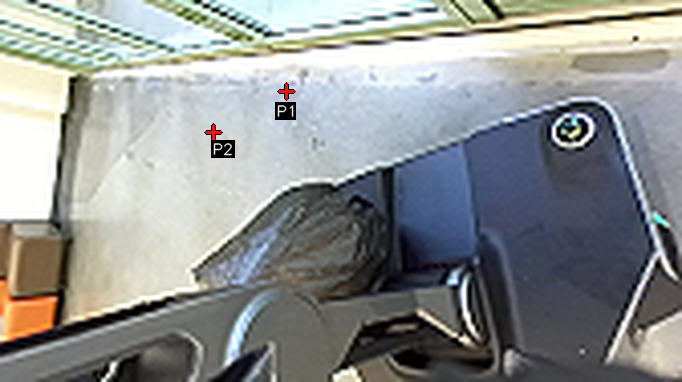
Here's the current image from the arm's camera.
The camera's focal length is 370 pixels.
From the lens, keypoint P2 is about 189.8 centimetres away.
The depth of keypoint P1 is 147.4 centimetres.
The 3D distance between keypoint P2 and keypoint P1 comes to 61.8 centimetres.
